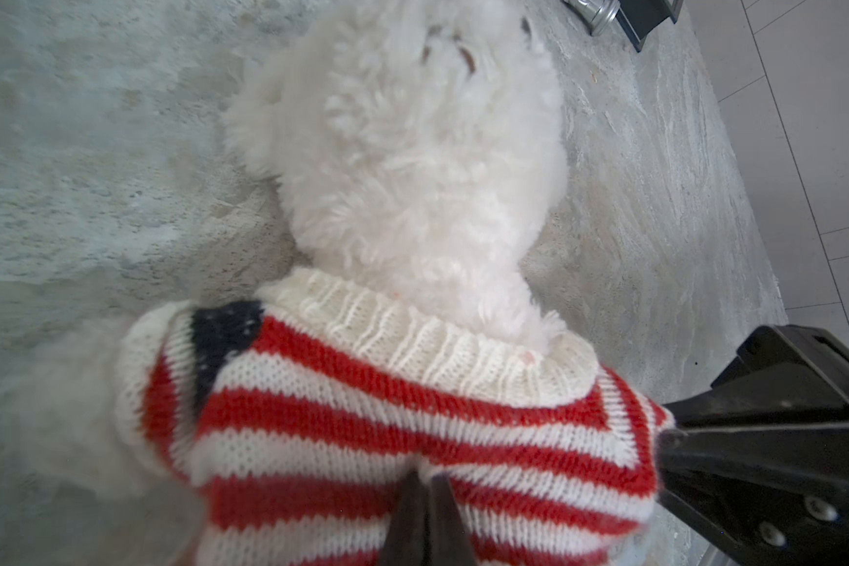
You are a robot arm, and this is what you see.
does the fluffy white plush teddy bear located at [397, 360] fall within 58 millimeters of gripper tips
yes

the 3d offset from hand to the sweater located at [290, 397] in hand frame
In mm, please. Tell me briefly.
32 millimeters left, 33 millimeters up and 0 millimeters forward.

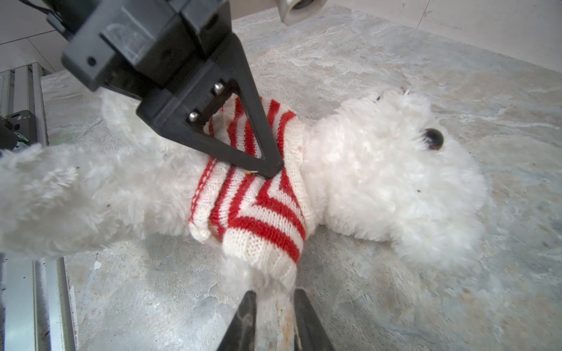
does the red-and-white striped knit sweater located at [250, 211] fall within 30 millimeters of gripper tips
no

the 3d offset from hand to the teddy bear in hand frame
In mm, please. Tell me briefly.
76 millimeters right, 33 millimeters up and 61 millimeters forward.

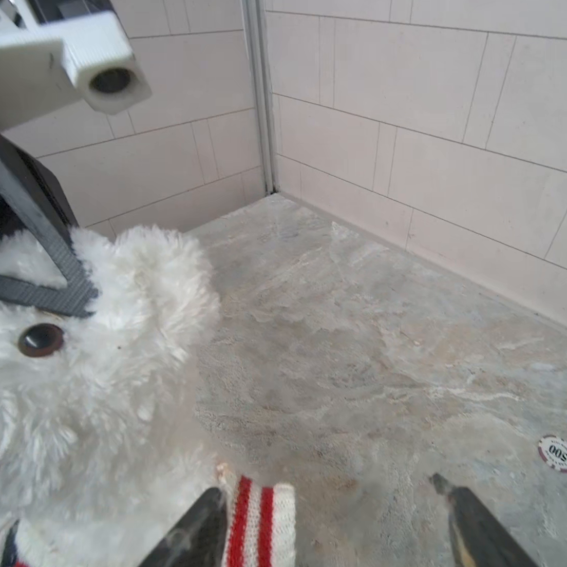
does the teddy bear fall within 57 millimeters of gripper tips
no

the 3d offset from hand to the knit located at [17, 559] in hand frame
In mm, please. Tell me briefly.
149 millimeters left, 87 millimeters down and 38 millimeters forward.

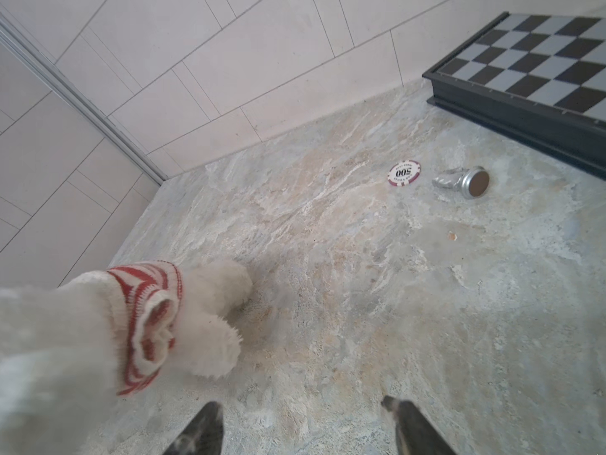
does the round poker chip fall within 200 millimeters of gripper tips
no

